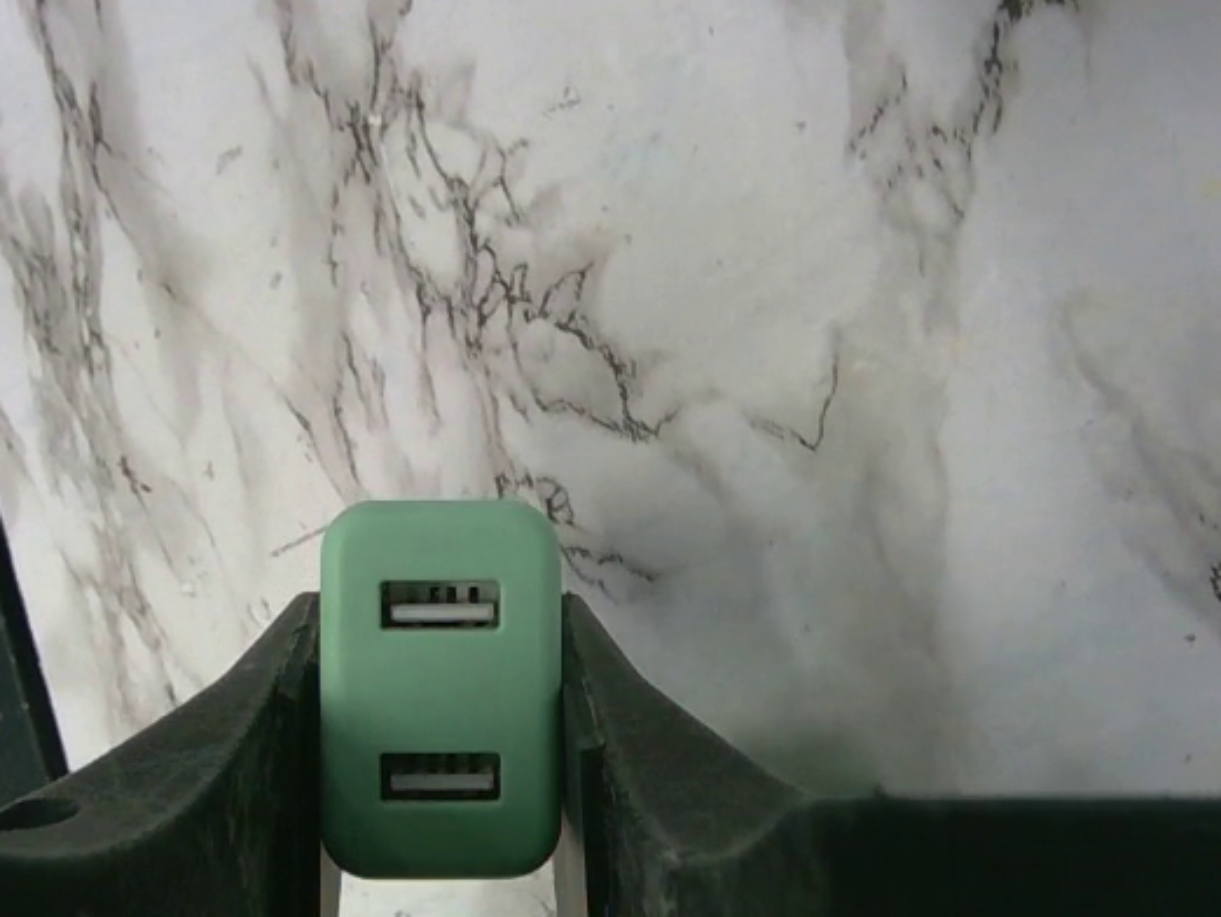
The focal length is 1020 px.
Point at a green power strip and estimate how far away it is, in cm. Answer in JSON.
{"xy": [440, 571], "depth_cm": 12.2}
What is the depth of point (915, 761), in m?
0.146
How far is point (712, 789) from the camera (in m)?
0.076
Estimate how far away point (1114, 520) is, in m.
0.126
